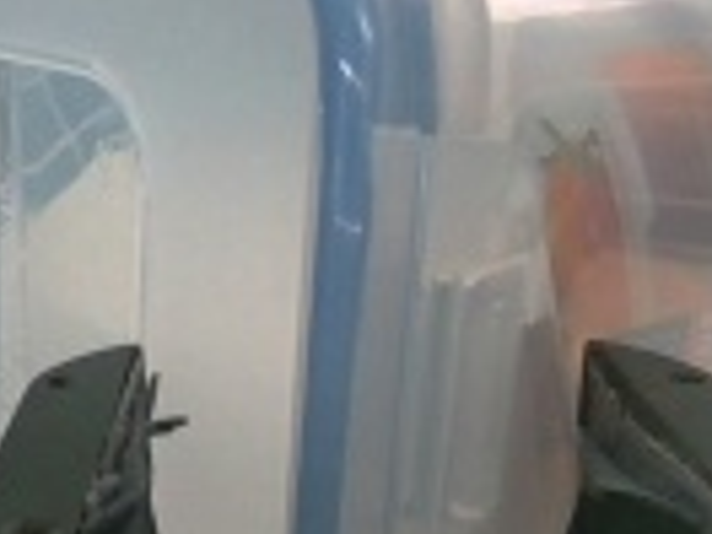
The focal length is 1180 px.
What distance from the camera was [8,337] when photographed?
0.171m

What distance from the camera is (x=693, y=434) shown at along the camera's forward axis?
0.284 ft

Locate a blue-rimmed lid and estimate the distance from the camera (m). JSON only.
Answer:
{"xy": [8, 234], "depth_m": 0.165}

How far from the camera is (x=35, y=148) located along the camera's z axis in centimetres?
15.3

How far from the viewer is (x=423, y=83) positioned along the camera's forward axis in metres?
0.082

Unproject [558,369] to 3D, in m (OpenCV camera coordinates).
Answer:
(0.018, 0.009, 0.104)

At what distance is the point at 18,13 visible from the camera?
14.5 centimetres

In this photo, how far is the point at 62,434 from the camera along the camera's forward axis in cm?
8.5

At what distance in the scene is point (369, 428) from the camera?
8.8 centimetres

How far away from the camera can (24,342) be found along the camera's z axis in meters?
0.167
